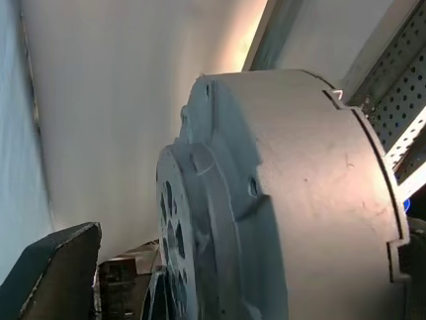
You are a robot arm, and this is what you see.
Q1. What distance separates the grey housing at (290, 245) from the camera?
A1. 7.9 cm.

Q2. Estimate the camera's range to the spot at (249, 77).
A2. 9.7 cm.

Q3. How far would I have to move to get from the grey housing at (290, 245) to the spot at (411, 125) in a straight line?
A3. 72.7 cm.

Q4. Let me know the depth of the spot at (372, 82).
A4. 73.1 cm.

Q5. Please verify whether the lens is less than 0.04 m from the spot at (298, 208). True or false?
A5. False.

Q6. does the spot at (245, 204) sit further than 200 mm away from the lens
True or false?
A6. False.

